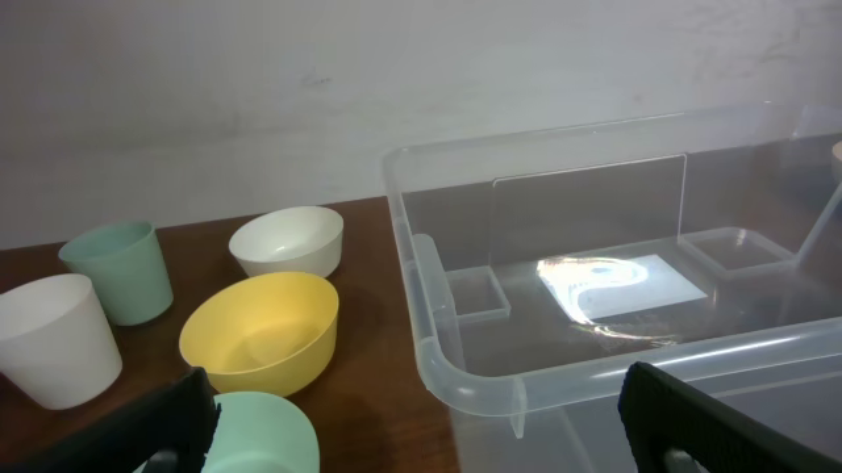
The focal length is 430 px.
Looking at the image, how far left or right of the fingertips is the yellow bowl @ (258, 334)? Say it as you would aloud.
left six inches
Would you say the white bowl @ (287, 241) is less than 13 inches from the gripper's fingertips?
nope
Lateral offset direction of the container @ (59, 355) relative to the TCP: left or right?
left
